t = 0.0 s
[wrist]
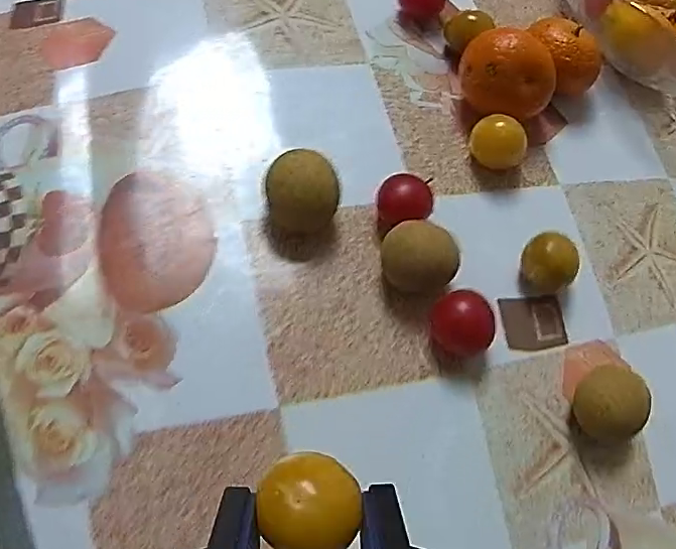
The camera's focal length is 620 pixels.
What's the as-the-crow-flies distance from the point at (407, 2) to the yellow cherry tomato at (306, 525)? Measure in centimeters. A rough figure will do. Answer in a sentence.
The Euclidean distance from the point at (407, 2) to the yellow cherry tomato at (306, 525) measures 23 cm.
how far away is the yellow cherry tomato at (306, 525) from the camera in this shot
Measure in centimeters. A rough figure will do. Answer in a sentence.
The yellow cherry tomato at (306, 525) lies at roughly 11 cm from the camera.
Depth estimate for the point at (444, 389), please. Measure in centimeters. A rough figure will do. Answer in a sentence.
Relative to the camera, the point at (444, 389) sits at a depth of 20 cm.
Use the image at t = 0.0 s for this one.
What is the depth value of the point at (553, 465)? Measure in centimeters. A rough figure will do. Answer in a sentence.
The distance between the lens and the point at (553, 465) is 19 cm.
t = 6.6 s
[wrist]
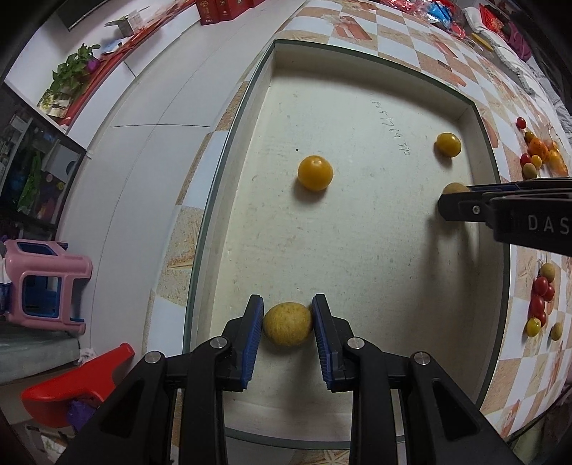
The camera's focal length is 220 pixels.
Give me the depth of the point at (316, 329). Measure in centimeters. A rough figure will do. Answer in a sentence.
The range from the camera to the point at (316, 329) is 10 cm.
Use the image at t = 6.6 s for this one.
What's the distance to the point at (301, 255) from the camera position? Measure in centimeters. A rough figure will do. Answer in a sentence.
The range from the camera to the point at (301, 255) is 13 cm.
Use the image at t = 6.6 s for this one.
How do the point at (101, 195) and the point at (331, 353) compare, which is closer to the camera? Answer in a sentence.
Checking the point at (101, 195) against the point at (331, 353), the one with less depth is the point at (331, 353).
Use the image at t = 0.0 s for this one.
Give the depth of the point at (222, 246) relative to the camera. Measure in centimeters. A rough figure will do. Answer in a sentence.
In camera coordinates, the point at (222, 246) has a depth of 21 cm.
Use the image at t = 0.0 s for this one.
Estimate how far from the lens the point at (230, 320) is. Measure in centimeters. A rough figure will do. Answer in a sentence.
In camera coordinates, the point at (230, 320) has a depth of 20 cm.
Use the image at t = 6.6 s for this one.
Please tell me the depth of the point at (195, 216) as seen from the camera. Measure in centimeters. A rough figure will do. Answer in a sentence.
The camera is separated from the point at (195, 216) by 14 cm.
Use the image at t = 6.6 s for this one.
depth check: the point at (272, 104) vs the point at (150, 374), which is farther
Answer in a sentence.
Depth comparison of the point at (272, 104) and the point at (150, 374): the farther is the point at (272, 104).
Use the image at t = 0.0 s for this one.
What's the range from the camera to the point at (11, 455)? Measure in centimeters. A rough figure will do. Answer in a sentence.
The point at (11, 455) has a depth from the camera of 17 cm.
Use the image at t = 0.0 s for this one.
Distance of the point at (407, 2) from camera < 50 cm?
yes
